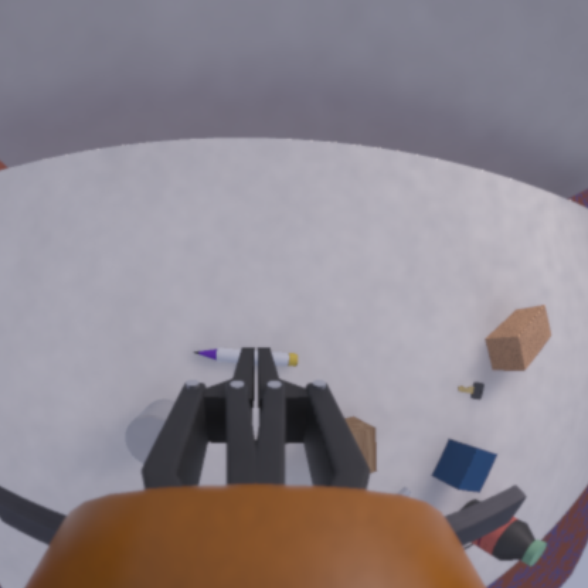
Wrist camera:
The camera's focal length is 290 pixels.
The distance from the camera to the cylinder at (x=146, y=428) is sixteen centimetres.
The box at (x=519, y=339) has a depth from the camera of twenty-six centimetres.
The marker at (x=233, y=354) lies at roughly twenty-two centimetres from the camera.
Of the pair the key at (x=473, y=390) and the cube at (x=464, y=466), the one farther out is the key.
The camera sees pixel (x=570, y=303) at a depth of thirty-nine centimetres.
